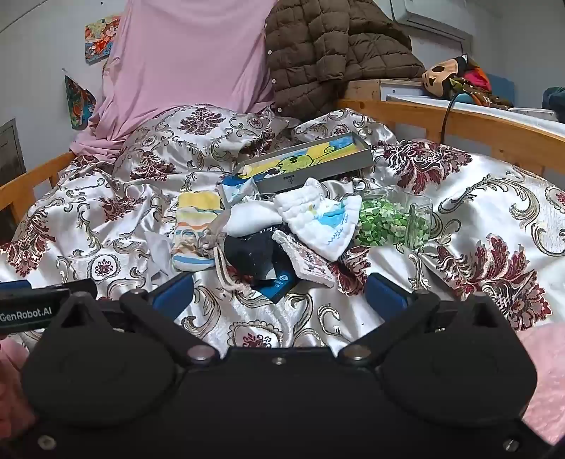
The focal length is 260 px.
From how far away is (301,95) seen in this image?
3.169ft

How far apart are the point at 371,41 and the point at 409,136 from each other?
543mm

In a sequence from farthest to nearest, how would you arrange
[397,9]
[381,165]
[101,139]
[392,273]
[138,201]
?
[397,9] > [101,139] > [138,201] > [381,165] > [392,273]

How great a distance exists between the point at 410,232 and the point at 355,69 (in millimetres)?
755

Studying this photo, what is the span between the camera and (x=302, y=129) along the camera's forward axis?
36.38 inches

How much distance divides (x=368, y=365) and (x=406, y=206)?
394 millimetres

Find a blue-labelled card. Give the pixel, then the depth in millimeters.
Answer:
[279, 284], 335 millimeters

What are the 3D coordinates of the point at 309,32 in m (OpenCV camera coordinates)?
(0.107, -0.741, 0.848)

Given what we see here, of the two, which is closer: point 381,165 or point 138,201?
point 381,165

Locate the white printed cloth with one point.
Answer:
(325,219)

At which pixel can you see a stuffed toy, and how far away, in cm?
(441,79), 56.3 cm

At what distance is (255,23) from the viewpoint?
1122mm

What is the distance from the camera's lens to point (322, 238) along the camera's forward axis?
34.9cm

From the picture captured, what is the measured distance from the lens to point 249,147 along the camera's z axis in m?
0.85

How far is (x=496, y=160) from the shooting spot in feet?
1.06

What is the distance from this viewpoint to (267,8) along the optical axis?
3.595 ft

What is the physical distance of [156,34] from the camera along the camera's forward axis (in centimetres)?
101.2

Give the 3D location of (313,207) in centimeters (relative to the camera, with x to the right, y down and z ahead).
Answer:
(4.6, -1.9, 38.6)

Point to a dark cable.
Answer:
[446,117]

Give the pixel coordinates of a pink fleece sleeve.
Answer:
[544,381]

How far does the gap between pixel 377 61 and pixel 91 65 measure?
4.892 feet

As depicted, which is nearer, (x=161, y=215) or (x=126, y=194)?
(x=161, y=215)
